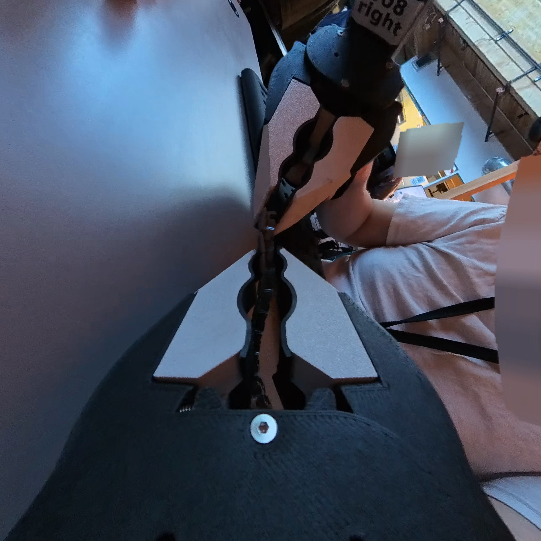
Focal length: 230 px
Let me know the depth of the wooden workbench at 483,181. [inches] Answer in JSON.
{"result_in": 127.2}
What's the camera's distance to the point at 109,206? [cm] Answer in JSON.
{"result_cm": 11.3}
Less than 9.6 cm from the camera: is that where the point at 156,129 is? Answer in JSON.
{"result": false}
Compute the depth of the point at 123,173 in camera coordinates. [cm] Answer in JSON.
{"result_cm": 12.6}
